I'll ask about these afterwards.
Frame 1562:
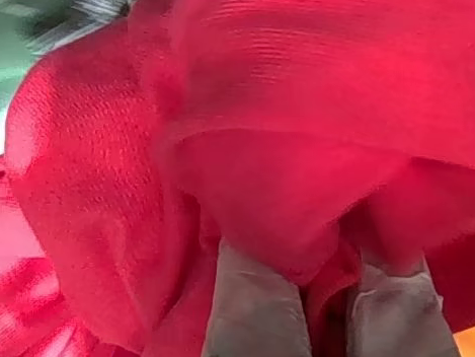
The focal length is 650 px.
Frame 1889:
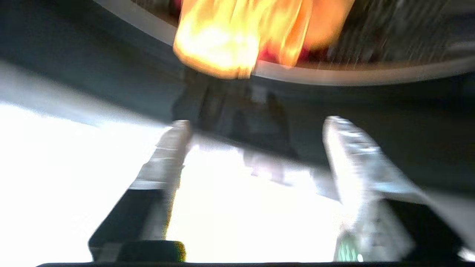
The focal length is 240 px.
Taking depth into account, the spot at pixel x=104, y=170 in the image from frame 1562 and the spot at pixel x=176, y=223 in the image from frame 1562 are 1.8 centimeters apart.
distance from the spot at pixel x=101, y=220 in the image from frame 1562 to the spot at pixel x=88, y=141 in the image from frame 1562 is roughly 1.6 centimeters
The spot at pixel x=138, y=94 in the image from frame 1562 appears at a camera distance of 13.1 centimeters.
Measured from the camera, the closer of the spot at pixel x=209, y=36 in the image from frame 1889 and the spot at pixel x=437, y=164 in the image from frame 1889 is the spot at pixel x=437, y=164 in the image from frame 1889.
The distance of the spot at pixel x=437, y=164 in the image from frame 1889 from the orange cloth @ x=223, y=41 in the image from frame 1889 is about 21.8 centimeters.
